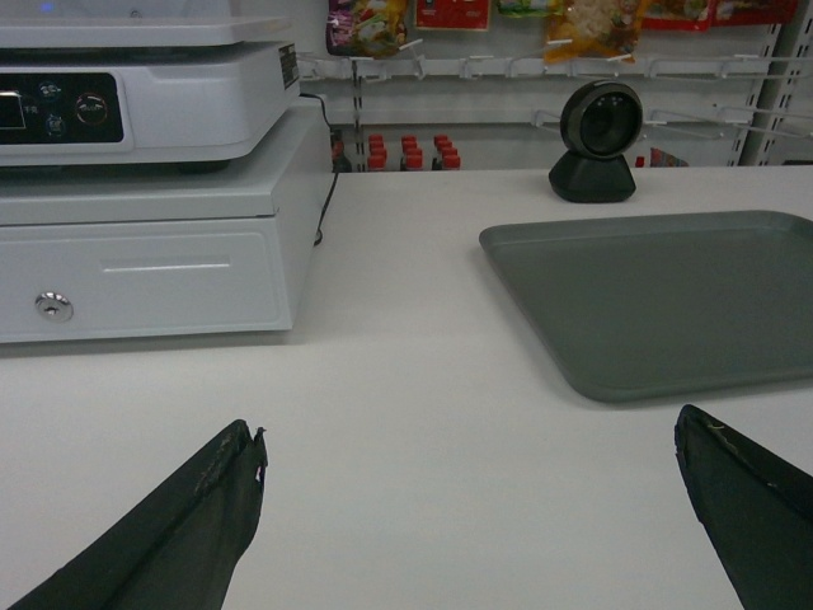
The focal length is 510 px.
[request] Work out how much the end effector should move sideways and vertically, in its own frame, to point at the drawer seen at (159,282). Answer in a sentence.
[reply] It's 0.171 m to the left and 0.078 m down in the gripper's frame.
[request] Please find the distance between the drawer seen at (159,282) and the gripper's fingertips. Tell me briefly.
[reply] approx 0.289 m
